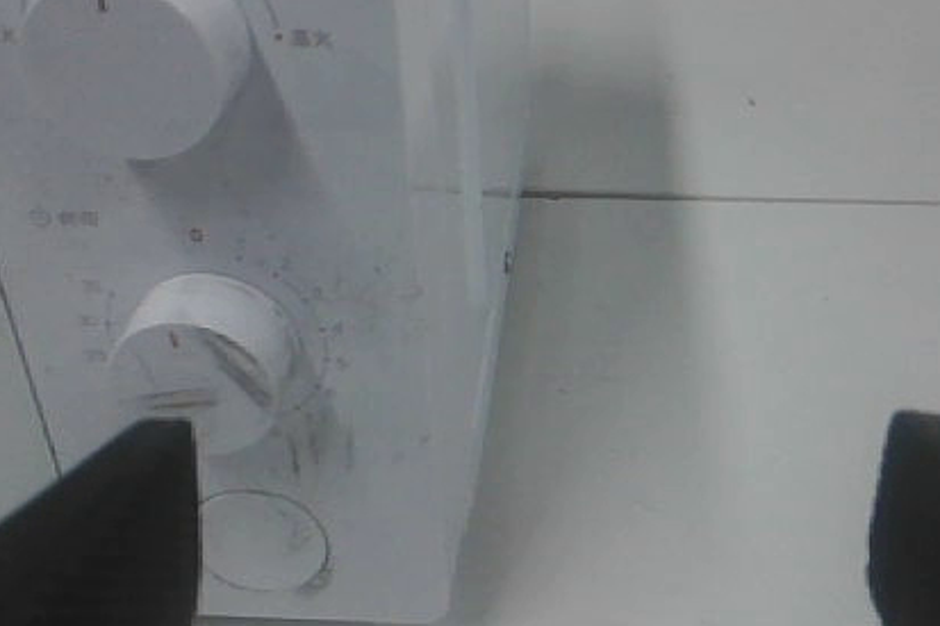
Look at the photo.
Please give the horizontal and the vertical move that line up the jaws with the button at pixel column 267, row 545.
left by 6.5 centimetres; down by 11.1 centimetres
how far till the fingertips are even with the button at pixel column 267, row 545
13.7 centimetres
